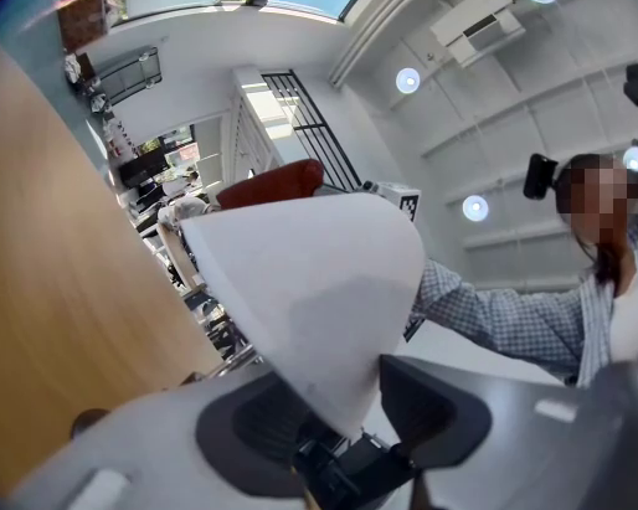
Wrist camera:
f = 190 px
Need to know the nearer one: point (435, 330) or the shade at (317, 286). The shade at (317, 286)
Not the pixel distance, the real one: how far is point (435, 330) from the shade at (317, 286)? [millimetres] About 3679 mm
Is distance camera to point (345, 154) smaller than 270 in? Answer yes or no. Yes
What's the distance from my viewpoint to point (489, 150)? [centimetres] About 243.9 cm
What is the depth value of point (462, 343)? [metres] About 2.186 m
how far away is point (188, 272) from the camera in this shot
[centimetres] About 216.1 cm
